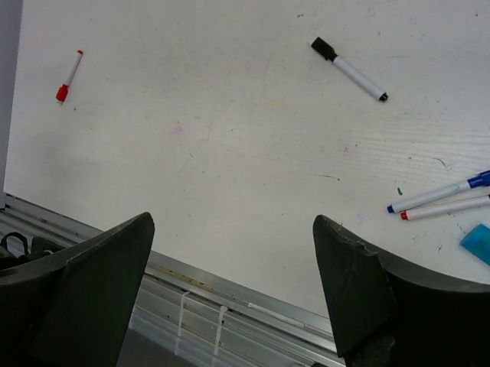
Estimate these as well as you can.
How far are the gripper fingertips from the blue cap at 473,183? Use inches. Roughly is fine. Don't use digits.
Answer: Nine inches
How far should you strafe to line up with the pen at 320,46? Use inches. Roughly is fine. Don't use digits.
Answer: Three inches right
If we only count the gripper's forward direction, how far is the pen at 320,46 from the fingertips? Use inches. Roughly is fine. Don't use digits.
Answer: Ten inches
